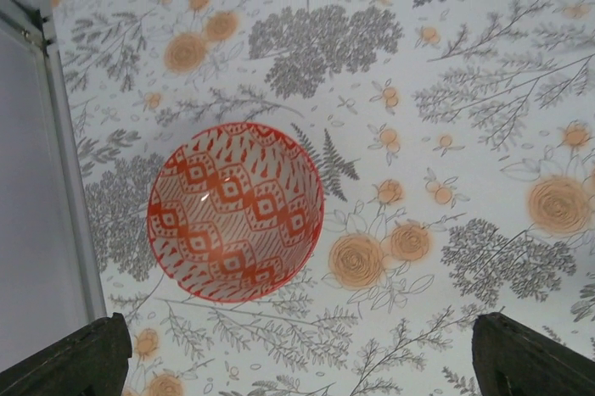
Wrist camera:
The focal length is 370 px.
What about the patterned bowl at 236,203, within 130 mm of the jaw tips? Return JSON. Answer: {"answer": false}
